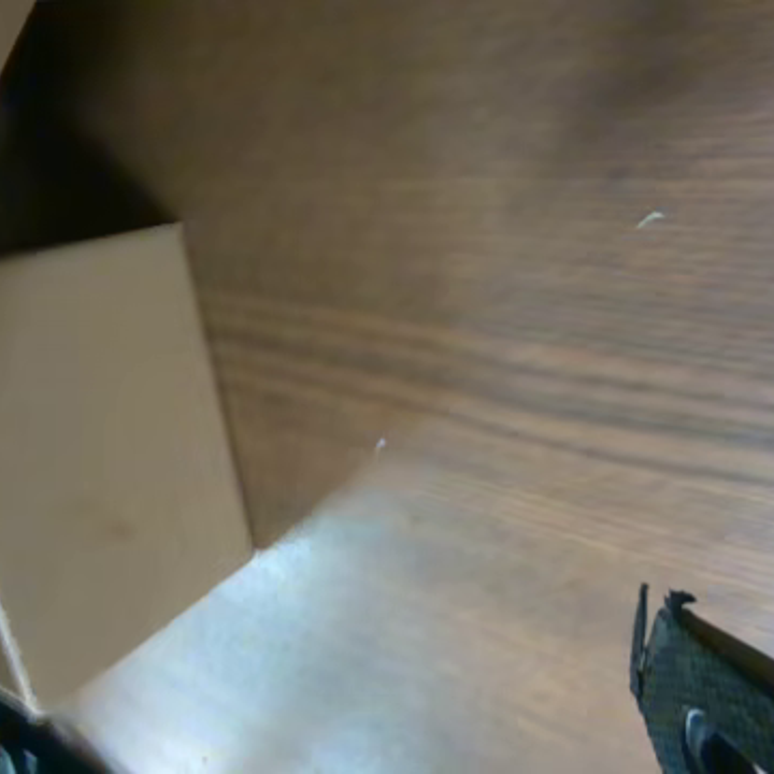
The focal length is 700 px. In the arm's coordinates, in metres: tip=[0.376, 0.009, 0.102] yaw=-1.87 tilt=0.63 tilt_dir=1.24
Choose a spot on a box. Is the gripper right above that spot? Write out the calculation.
Box: pixel (41, 469)
Spot straight below the gripper: (570, 379)
Offset right in the image ≈ -0.125 m
Offset up in the image ≈ -0.035 m
Image right, in the arm's axes = (cos(yaw), sin(yaw)) = (cos(-1.87), sin(-1.87)) = (-0.295, -0.956)
Image up, in the arm's axes = (-sin(yaw), cos(yaw)) = (0.956, -0.295)
Move = offset right × image right + offset up × image up = -0.125 × (-0.295, -0.956) + (-0.035) × (0.956, -0.295) = (0.003, 0.130) m
New position = tip + move = (0.376, 0.009) + (0.003, 0.130) = (0.379, 0.139) m
Length of the move = √(0.003² + 0.130²) = 0.130 m
Lined up (within 0.02 m)? 0.130 ≥ 0.02, so no
